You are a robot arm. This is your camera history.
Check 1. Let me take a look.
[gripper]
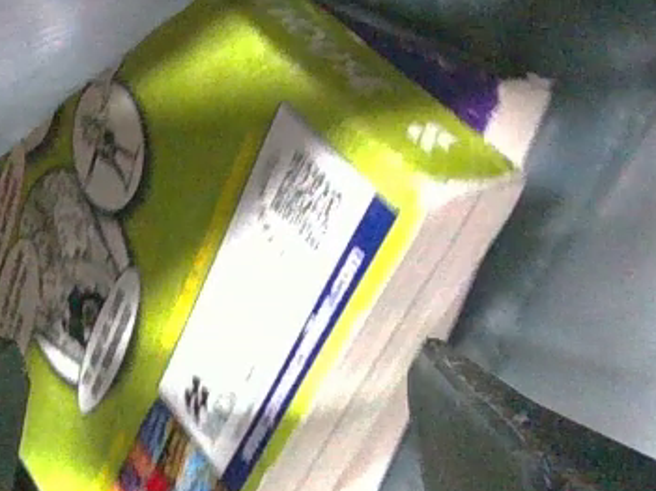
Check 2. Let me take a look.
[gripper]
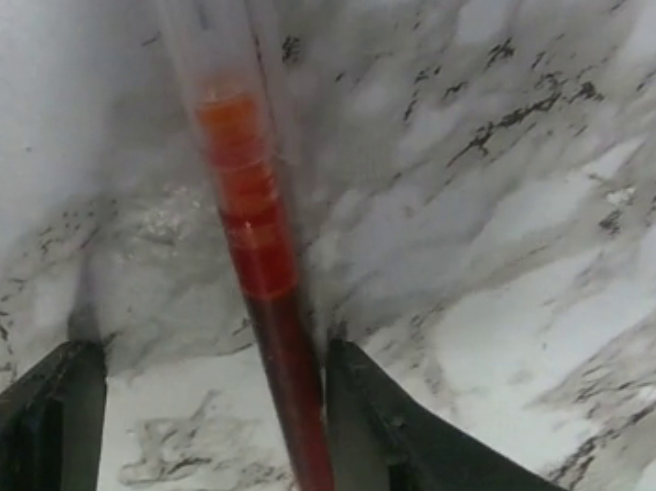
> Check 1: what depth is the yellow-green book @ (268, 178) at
~138 millimeters
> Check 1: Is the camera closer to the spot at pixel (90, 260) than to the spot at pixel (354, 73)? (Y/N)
N
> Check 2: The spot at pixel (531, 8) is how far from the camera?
~113 millimeters
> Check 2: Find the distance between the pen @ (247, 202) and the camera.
~125 millimeters
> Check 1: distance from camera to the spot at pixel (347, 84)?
~136 millimeters
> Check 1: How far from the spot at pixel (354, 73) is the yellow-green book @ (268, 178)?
~23 millimeters
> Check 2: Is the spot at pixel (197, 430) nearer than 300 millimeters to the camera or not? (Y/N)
Y
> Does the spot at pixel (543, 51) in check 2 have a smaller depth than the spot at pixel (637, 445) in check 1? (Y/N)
Y
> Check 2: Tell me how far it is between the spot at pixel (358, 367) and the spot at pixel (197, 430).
~53 millimeters
